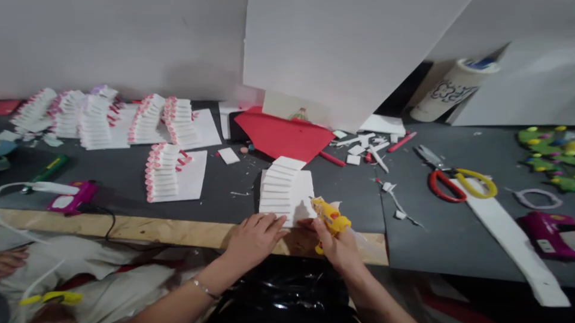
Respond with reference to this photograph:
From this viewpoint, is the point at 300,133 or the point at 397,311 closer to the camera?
the point at 397,311

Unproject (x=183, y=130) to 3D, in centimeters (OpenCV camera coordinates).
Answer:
(-29.5, -11.7, 52.3)

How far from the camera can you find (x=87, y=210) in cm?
35.1

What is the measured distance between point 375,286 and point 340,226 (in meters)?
0.121

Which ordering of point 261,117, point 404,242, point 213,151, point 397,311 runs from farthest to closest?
1. point 261,117
2. point 213,151
3. point 404,242
4. point 397,311

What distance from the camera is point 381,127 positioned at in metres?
0.619

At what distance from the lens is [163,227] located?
0.353 metres

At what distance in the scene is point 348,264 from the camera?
0.894 ft

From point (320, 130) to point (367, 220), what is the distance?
13.52 inches

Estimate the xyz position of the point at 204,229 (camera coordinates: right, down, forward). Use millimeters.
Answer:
(-176, 190, 357)

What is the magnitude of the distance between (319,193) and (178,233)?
33.6 cm

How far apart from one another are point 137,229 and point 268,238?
11.74 inches

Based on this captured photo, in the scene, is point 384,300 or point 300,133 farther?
point 300,133

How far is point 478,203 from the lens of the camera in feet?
1.494

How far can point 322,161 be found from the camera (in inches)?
20.25

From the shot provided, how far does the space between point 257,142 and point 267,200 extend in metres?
0.221

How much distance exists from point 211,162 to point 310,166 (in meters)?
0.261

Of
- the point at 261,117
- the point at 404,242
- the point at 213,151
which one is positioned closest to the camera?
the point at 404,242

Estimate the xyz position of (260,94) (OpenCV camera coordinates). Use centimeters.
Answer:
(-9.6, -29.1, 67.5)

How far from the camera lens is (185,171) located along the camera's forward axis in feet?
1.477

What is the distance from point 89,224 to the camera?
13.36 inches

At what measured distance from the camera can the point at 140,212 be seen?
1.220 ft
